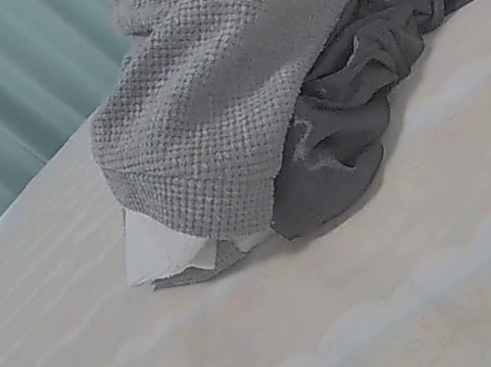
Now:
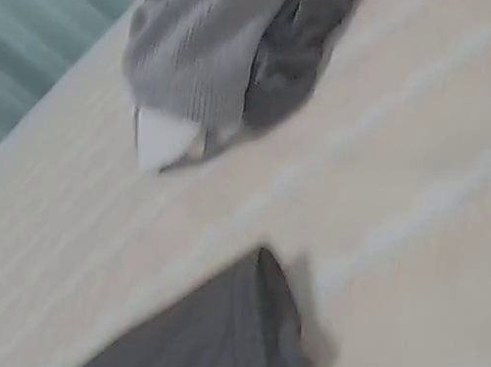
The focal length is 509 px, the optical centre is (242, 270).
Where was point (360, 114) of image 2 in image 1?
[478, 228]
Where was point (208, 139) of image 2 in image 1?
[220, 250]
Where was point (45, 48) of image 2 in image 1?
[57, 103]
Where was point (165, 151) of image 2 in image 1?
[159, 262]
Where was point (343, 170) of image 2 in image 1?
[463, 343]
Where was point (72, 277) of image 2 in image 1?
out of view
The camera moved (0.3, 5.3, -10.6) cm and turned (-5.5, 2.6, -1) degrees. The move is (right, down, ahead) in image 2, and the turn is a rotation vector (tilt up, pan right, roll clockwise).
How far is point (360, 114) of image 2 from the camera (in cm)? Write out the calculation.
Same point in image 1: (478, 228)
Lens distortion: too large to triangulate
Depth ≈ 24.6 cm
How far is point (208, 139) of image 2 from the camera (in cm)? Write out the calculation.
Same point in image 1: (220, 250)
Lens distortion: small
With the camera's turn undone = (220, 250) rotated by (5.5, -2.6, 1) degrees = (197, 200)
Disparity in y = 200 - 139 = 61 px
Pixels from centre = 200 - 270 = -70 px
Depth = (focal length * move down - pixels from centre * move ahead) / disparity = (509 * 5.3 - (-70) * (-10.6)) / 61 = (2697.7 - 742) / 61 = 1955.7 / 61 = 32.1 cm
